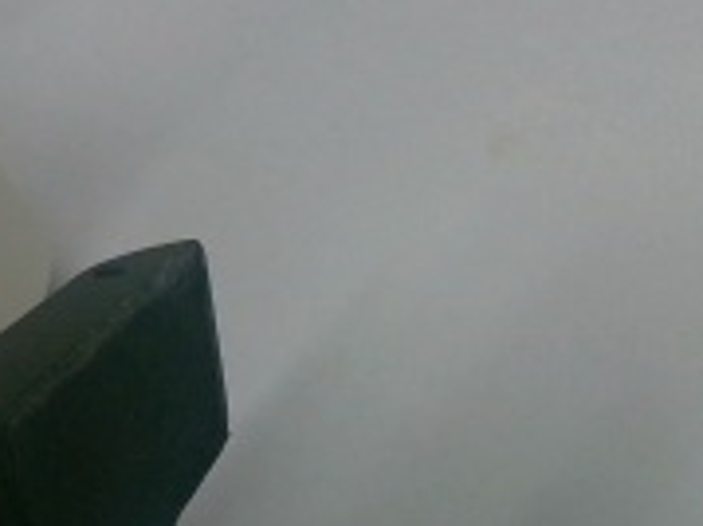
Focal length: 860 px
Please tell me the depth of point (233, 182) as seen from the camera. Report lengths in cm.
19.2 centimeters
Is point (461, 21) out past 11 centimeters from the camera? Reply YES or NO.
YES
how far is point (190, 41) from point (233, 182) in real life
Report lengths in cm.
5.4 centimeters
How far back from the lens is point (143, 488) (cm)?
8.6 centimeters
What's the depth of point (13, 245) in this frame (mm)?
160 millimeters
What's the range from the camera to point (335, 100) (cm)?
20.0 centimeters
